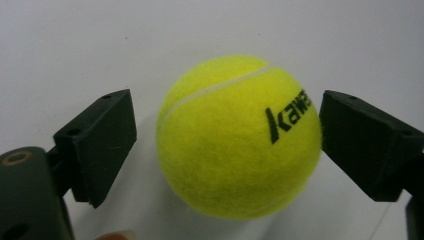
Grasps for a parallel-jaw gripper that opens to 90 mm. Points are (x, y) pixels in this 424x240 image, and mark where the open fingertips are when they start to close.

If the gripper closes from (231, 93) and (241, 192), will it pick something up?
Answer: No

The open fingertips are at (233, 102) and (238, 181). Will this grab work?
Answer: No

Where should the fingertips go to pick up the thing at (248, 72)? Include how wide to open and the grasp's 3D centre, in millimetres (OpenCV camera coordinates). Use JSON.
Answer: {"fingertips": [[178, 60], [284, 231]], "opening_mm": 83, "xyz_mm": [7, 9, 90]}

